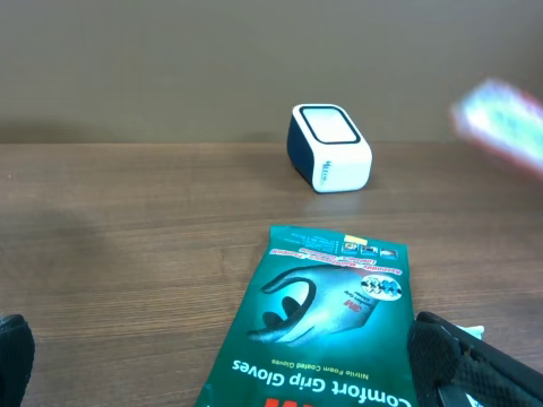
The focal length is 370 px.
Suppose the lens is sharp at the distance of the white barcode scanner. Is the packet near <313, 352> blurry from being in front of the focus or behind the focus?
in front of the focus
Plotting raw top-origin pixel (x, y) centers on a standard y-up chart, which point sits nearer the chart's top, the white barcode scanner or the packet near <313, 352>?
the packet
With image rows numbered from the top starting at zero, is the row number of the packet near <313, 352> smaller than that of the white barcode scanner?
no
